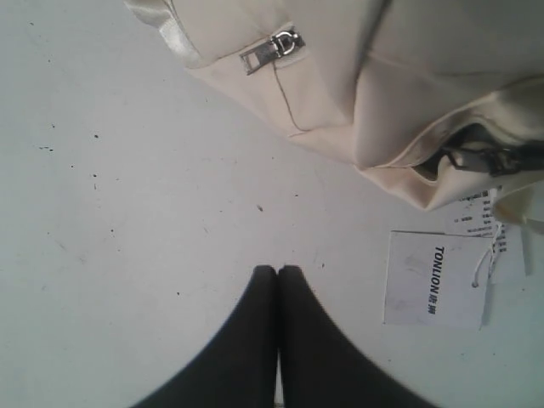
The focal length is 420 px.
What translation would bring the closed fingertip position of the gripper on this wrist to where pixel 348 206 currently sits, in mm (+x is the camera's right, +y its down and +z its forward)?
(52, -18, 170)

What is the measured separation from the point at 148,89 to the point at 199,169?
0.062 metres

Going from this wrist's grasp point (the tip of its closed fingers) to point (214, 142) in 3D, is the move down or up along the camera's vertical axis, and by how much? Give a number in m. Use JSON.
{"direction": "up", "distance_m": 0.061}

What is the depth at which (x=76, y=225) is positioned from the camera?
11.60 inches

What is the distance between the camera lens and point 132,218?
0.293m

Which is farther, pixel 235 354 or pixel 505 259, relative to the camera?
pixel 505 259

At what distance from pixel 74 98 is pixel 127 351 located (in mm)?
183

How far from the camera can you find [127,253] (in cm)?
29.7

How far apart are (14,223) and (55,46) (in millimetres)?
125

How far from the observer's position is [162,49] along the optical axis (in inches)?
10.79

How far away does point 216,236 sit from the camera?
11.59 inches

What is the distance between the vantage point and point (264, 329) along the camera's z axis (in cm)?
8.3

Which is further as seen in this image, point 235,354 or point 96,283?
point 96,283

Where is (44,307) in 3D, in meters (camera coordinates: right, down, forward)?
(-0.163, 0.088, 0.305)

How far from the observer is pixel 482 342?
11.89 inches

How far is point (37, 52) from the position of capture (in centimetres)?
27.5

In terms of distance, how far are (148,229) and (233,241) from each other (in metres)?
0.060

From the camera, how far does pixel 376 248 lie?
0.964 feet

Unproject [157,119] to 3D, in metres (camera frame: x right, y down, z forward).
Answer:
(-0.076, -0.044, 0.282)

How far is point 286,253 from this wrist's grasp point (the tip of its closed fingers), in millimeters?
177

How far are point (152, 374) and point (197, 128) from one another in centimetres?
18.3

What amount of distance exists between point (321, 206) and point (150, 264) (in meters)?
0.128

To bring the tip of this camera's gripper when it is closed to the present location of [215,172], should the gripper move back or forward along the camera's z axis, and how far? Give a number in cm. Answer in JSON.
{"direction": "forward", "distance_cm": 16.7}

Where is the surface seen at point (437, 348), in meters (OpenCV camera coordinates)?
(0.120, 0.117, 0.303)
